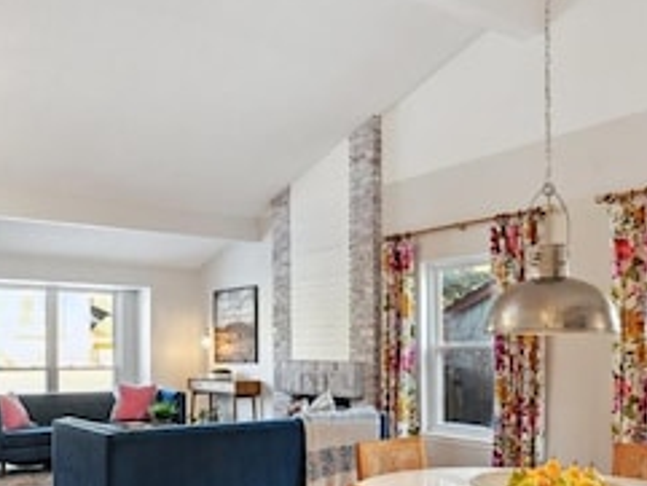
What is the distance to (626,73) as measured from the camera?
493 centimetres

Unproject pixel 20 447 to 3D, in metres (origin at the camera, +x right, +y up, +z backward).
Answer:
(-2.72, -1.82, -5.77)

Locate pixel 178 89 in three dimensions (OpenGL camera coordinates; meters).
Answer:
(-1.15, 1.14, -5.49)

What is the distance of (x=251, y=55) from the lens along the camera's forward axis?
5.29m

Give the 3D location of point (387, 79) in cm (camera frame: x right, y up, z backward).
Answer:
(46, 127, -606)

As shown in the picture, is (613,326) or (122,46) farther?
(122,46)

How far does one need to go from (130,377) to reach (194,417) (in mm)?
1321

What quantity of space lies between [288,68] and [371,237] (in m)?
1.65

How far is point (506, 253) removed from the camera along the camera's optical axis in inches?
208

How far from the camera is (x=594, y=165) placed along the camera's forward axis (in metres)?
5.00

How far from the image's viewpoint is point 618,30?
16.4 feet

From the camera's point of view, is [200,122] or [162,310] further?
[162,310]

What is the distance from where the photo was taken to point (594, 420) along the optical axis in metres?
4.78

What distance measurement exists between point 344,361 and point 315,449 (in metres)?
2.04

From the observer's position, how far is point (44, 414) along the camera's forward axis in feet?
21.6

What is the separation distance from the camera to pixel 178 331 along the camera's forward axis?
915cm

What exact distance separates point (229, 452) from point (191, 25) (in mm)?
2821

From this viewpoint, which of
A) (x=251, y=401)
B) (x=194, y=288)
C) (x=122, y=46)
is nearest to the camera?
(x=122, y=46)

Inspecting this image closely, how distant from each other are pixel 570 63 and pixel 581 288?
2.97 m

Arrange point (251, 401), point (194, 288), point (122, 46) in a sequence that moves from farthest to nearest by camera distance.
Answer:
point (194, 288) > point (251, 401) > point (122, 46)

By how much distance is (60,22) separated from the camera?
178 inches

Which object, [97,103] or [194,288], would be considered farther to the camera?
[194,288]

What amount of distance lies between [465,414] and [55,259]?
5227 mm
